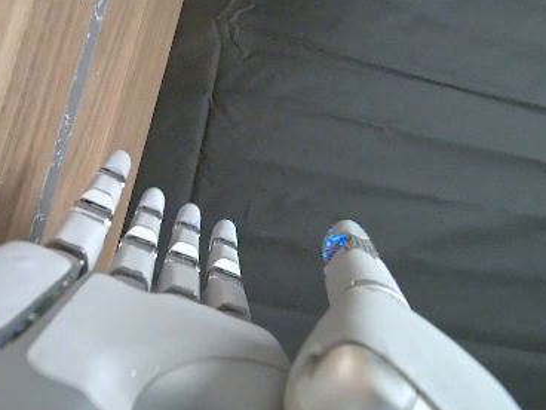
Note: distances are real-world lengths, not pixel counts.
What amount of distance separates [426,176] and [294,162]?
218mm

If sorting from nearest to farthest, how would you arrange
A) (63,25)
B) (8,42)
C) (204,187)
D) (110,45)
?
(8,42)
(63,25)
(110,45)
(204,187)

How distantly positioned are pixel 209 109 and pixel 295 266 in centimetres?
25.8

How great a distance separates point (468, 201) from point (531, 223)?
4.54 inches

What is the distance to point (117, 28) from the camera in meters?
0.26

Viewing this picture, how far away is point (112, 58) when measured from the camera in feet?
0.86

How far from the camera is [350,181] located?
21.97 inches

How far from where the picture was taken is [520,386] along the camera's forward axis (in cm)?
61.5

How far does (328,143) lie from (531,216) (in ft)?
1.17

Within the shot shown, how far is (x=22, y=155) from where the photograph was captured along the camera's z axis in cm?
16.3

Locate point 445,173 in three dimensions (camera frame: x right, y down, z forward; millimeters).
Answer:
(267, -46, 606)

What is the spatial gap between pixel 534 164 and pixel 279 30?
1.533 feet

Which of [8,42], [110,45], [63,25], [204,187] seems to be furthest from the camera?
[204,187]

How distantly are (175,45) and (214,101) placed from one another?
0.325 ft

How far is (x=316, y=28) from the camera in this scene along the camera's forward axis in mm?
561

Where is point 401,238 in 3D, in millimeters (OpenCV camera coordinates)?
(194, 50, 576)

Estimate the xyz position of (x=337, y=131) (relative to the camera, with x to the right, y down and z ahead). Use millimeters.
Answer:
(94, -106, 557)

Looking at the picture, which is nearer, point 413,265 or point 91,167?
point 91,167

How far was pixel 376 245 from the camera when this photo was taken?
0.56m

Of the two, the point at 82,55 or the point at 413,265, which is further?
the point at 413,265

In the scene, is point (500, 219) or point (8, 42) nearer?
point (8, 42)

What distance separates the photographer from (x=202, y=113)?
19.40 inches

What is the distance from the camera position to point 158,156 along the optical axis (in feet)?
1.53
